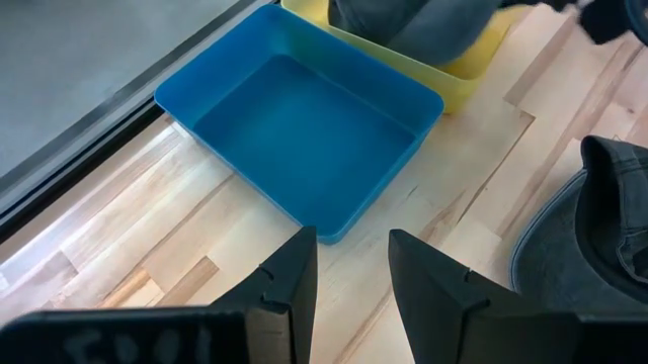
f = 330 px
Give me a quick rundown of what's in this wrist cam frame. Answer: Two plastic bins, one blue and one yellow, sit side by side on a light wood surface, with dark fabric in the yellow one. A dark grey cap-like fabric item lies at the right edge. The black gripper jaws reach in from the bottom.
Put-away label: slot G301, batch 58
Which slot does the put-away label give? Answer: The label gives slot G301.
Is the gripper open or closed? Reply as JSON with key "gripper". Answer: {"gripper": "open"}
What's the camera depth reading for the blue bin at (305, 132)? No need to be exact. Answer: Roughly 0.40 m
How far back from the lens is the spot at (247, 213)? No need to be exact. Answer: Roughly 0.36 m
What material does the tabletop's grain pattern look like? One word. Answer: Wood
